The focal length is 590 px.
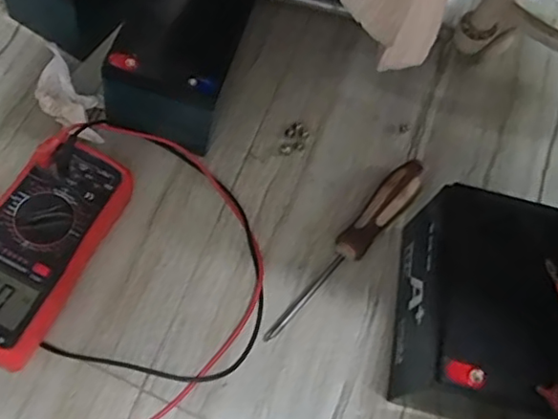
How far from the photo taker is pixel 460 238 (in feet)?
1.618

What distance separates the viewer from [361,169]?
0.599 meters

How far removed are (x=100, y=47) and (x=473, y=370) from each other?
1.471 feet

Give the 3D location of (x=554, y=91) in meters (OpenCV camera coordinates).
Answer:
(0.291, -0.129, 0.685)

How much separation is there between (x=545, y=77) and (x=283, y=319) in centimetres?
40.6

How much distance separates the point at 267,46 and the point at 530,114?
28.6cm

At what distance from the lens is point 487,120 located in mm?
656

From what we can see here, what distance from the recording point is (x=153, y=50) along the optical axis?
1.811 feet

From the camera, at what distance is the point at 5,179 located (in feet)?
1.692

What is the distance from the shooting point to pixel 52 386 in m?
0.460

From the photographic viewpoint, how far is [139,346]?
489mm

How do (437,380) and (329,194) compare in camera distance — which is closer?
(437,380)

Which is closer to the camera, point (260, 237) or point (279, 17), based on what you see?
point (260, 237)

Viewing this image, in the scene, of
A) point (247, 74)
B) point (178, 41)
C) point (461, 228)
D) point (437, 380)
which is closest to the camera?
point (437, 380)

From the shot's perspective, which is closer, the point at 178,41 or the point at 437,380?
the point at 437,380

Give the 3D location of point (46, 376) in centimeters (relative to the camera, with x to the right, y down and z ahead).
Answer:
(-18.6, 13.4, 46.2)

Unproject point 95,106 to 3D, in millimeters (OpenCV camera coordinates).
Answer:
(-180, -100, 553)

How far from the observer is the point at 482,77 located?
0.671 meters

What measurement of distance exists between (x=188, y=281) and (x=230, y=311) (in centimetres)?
4.4

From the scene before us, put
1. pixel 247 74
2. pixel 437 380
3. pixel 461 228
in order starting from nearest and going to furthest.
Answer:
pixel 437 380, pixel 461 228, pixel 247 74

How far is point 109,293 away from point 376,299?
23.6 cm

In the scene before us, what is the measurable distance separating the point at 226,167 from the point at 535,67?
14.55 inches

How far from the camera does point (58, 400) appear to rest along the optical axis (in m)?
0.458
